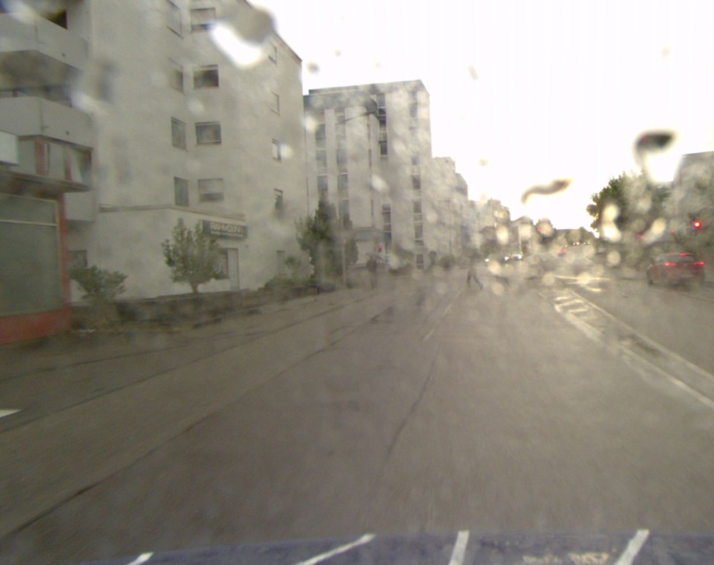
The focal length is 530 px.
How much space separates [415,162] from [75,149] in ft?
154

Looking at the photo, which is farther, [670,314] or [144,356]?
[670,314]

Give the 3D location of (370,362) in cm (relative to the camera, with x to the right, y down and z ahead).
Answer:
(32, 130, 879)

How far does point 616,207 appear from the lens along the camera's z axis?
5448cm

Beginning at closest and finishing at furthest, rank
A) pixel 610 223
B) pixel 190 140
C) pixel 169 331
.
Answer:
1. pixel 169 331
2. pixel 190 140
3. pixel 610 223

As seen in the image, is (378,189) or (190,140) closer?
(190,140)

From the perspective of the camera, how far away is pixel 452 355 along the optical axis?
8.84 metres

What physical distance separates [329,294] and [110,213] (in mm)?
8415

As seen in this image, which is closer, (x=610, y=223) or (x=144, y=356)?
(x=144, y=356)

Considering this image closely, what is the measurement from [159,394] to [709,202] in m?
54.4

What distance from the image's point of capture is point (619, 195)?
178 feet

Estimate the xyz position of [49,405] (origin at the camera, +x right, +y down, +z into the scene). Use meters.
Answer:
(-3.54, 1.46, 7.34)

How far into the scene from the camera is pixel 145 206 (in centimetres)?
2420

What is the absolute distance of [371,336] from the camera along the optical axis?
1172cm

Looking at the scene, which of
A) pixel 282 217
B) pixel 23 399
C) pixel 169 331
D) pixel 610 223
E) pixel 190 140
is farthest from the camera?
pixel 610 223

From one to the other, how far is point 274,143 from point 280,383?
80.4ft

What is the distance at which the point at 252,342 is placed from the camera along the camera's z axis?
1161 centimetres

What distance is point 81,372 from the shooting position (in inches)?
369

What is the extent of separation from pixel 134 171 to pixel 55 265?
37.8 ft

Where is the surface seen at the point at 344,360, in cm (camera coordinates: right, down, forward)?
(-10, 130, 911)

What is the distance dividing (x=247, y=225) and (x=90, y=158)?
7.16 metres

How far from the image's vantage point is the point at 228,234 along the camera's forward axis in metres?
24.8

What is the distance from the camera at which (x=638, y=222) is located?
5316 cm
